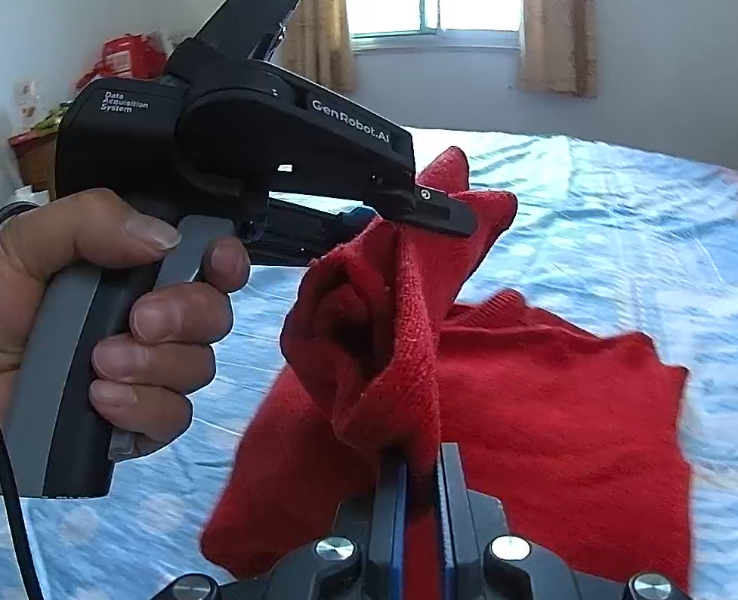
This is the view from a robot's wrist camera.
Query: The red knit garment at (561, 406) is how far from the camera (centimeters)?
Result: About 23.8 cm.
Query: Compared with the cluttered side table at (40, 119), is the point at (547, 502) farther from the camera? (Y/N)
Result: N.
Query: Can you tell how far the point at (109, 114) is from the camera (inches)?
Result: About 4.4 in.
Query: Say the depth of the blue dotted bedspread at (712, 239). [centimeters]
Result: About 48.8 cm.
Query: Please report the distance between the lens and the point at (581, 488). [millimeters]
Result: About 180 mm.
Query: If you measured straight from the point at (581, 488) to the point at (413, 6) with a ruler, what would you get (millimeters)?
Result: About 2279 mm.
